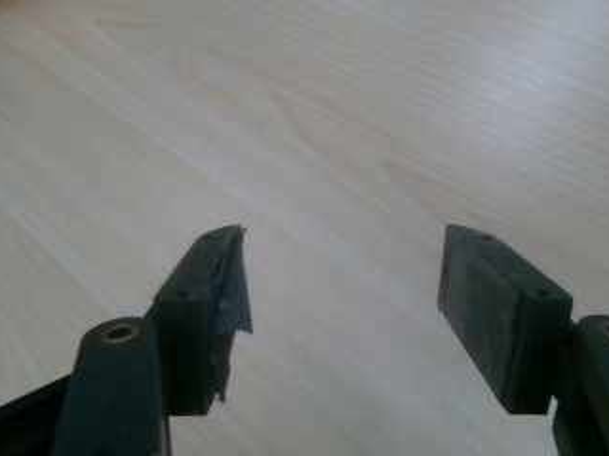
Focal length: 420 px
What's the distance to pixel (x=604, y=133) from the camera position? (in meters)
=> Looks like 0.227 meters.
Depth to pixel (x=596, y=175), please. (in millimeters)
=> Pixel (x=596, y=175) sits about 213 millimeters away.
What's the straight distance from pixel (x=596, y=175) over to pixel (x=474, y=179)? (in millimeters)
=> I'd say 63 millimeters.
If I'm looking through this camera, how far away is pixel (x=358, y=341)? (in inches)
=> Estimated at 6.9 inches.
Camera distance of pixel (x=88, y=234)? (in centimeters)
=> About 20.6 centimeters from the camera.
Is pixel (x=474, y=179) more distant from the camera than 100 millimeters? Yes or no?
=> Yes
